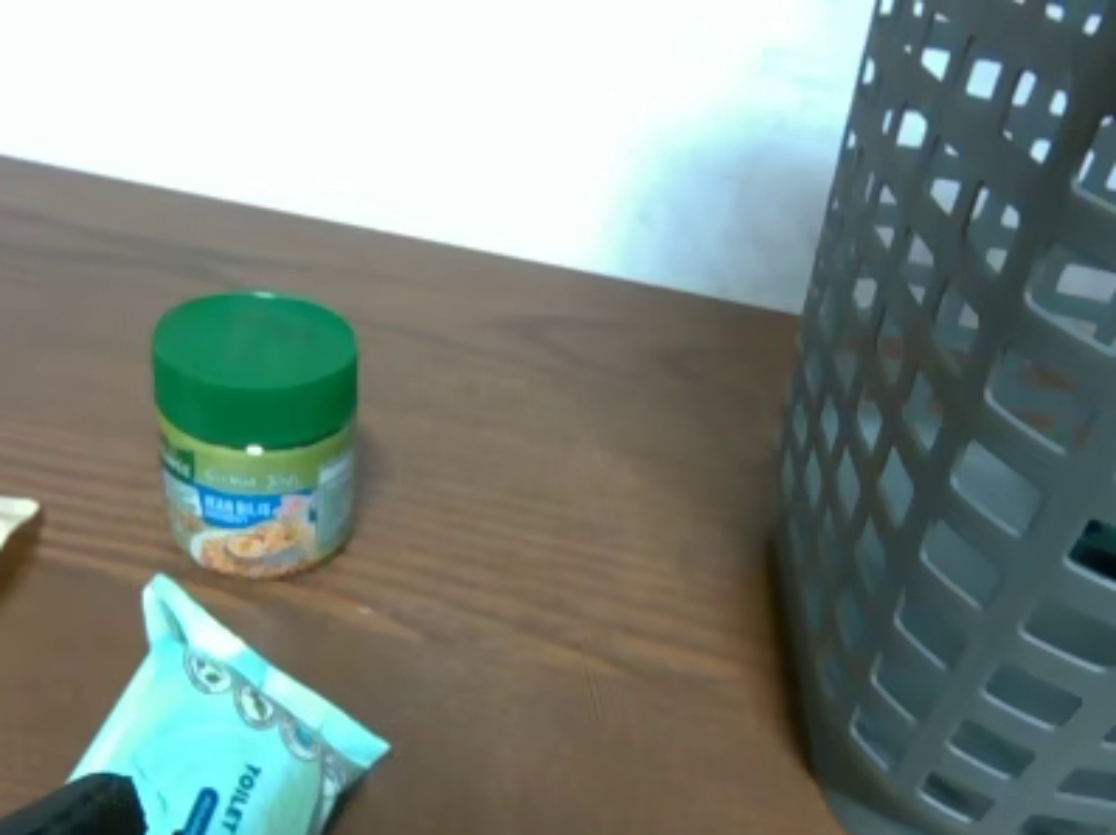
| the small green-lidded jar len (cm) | 10.0 |
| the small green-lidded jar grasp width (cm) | 6.1 |
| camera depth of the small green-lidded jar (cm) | 29.7 |
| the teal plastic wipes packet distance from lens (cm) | 22.4 |
